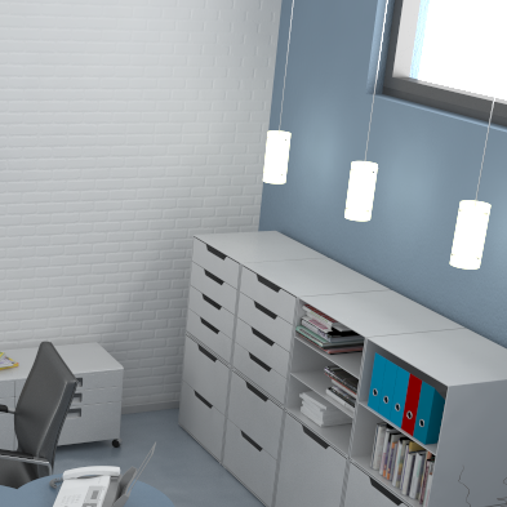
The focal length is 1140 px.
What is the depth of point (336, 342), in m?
5.327
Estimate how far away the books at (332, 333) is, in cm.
532.3
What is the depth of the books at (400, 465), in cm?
482.3
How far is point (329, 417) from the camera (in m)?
5.489
